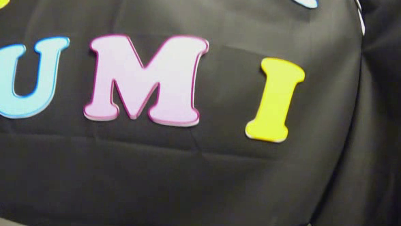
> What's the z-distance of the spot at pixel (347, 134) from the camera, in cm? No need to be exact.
About 77 cm
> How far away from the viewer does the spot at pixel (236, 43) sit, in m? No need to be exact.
About 0.69 m
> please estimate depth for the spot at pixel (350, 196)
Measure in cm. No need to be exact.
About 66 cm
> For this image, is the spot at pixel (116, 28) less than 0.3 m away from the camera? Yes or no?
No
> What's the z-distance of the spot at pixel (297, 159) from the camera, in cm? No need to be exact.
About 75 cm
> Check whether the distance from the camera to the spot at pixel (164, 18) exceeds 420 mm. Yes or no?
Yes
